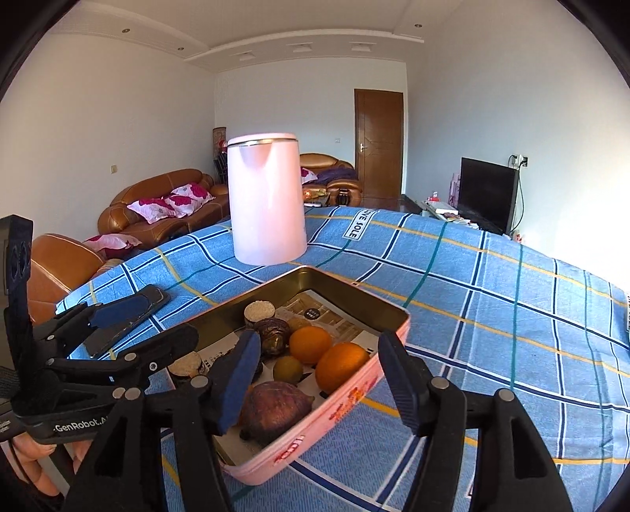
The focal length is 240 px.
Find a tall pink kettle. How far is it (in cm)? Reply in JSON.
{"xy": [269, 199], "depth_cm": 36.0}
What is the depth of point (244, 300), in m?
0.249
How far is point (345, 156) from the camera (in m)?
3.897
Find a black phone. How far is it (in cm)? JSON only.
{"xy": [126, 321], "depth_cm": 24.9}
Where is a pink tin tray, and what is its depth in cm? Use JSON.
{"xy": [338, 401], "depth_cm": 14.7}
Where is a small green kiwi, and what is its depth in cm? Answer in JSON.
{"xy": [287, 368], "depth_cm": 19.3}
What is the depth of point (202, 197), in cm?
261.8
